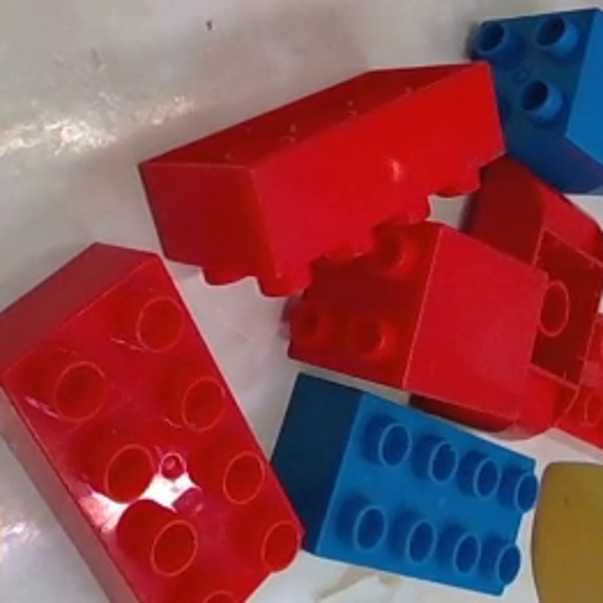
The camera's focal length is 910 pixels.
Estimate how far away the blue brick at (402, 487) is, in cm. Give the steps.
True size ~ 3.1 cm
Edge pixels: (379, 569), (423, 414)
Apparent size = sqrt((423 - 379)**2 + (569 - 414)**2) = 161 px
Distance = focal length * true size / apparent size = 910 * 3.1 / 161 = 17.5 cm
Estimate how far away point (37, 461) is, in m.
0.137
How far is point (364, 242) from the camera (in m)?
0.159
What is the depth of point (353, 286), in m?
0.175
